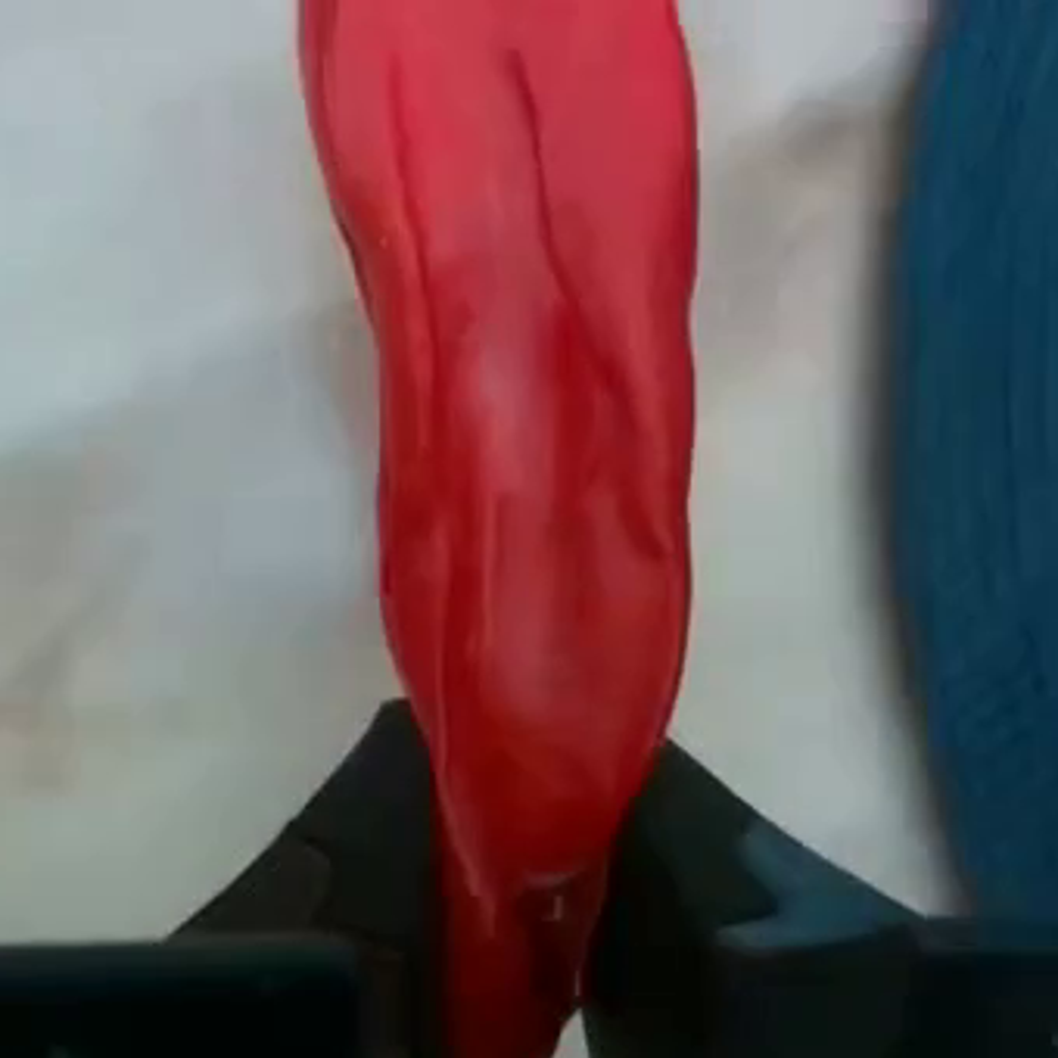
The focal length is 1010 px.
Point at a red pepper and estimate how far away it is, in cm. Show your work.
Location: (499, 107)
Edge pixels: (381, 550), (686, 508)
Span in pixels = √((686 - 381)² + (550 - 508)²) = 308 px
Real span ≈ 2.6 cm
Depth = focal length · real span / span in pixels = 1010 · 2.6 / 308 = 8.5 cm
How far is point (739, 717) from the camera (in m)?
0.133
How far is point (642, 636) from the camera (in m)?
0.082
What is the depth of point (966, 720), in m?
0.133
